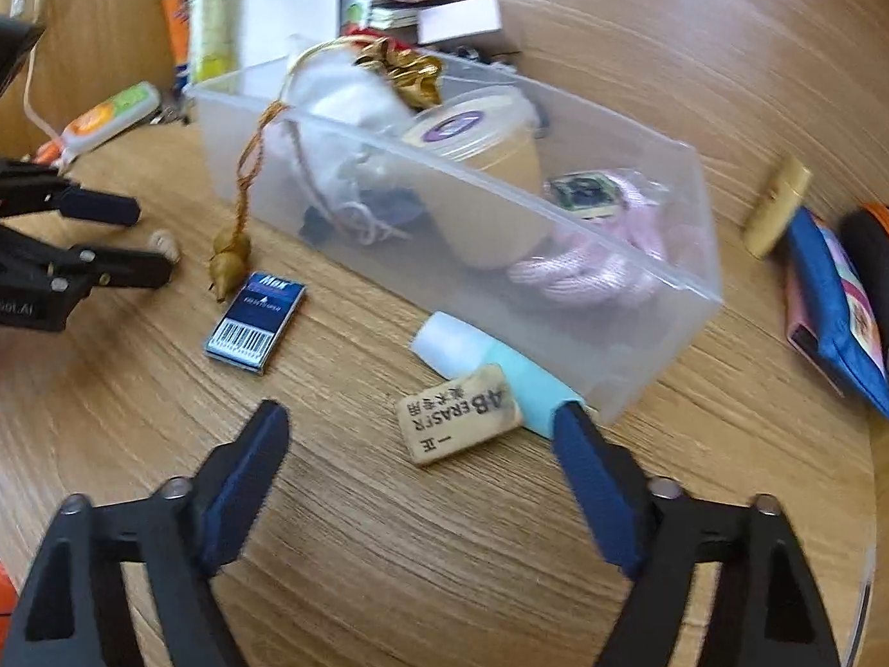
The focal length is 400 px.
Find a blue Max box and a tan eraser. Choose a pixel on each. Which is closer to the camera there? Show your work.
Blue Max box: pixel (256, 315), depth ≈ 15.6 cm
Tan eraser: pixel (459, 421), depth ≈ 12.8 cm
Comparison: 12.8 < 15.6
Closer to the camera: tan eraser
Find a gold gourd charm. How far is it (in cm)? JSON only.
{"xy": [229, 257], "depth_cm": 16.6}
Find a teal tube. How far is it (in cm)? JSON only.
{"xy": [491, 355], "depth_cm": 14.8}
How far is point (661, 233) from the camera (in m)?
0.172
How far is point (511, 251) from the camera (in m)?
0.128
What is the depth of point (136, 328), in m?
0.150
